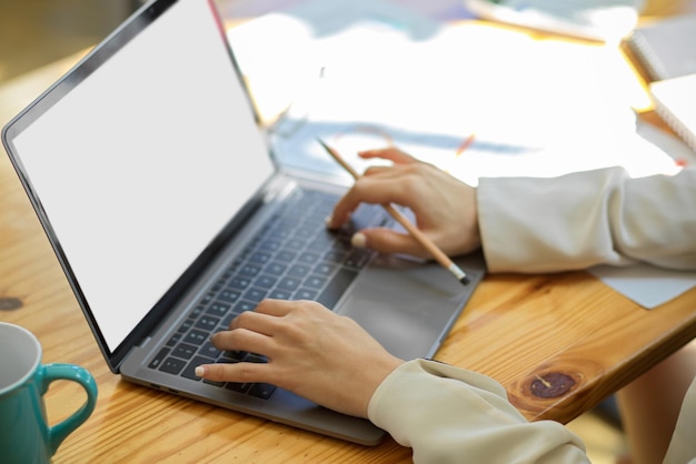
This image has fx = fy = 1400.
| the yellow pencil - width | 0.7 centimeters |
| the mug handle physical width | 3.6 centimeters |
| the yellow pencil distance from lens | 113.5 centimeters |
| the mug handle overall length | 6.0 centimeters |
